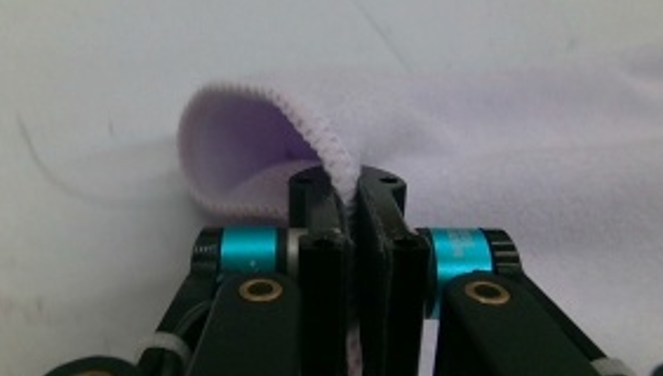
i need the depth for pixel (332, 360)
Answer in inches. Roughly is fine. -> 3 inches.
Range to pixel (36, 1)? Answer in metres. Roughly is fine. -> 0.16 metres.
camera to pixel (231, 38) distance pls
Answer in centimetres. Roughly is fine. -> 19 centimetres.
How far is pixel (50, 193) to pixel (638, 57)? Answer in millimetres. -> 276 millimetres.
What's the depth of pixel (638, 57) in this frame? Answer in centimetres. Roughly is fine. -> 27 centimetres.
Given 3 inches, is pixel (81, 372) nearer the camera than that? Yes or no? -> Yes.
